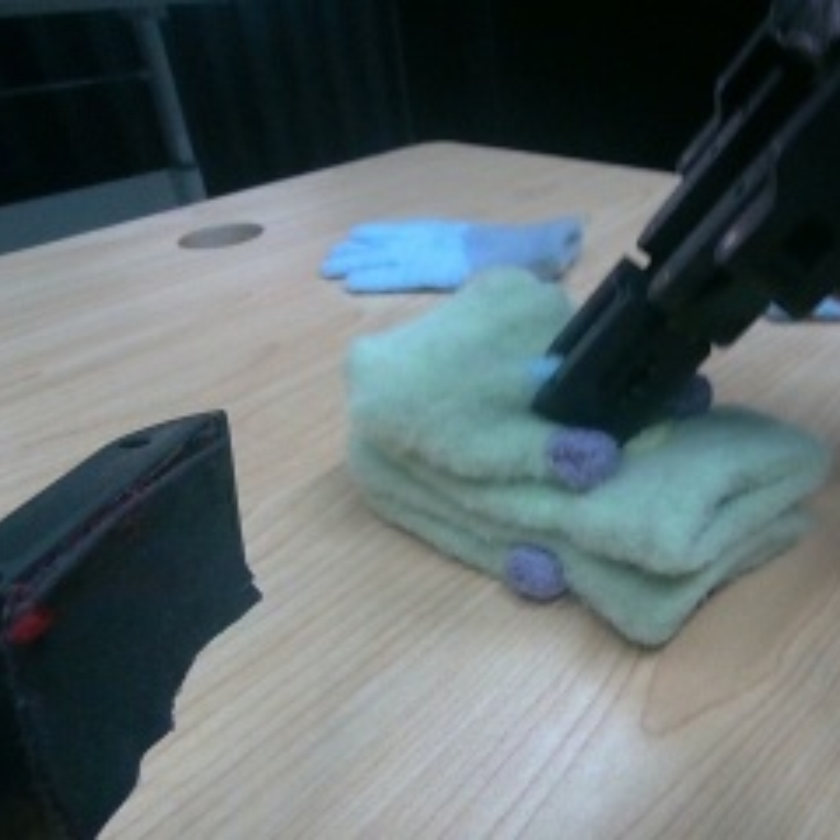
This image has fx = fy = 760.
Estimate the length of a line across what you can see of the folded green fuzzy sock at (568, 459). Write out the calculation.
Real size ≈ 11.2 cm
Opposite edges: (364, 338), (749, 566)
Size in pixels = √((749 - 364)² + (566 - 338)²) = 447 px
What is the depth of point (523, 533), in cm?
18.1
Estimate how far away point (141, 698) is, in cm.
7.3
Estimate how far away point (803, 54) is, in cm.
15.5
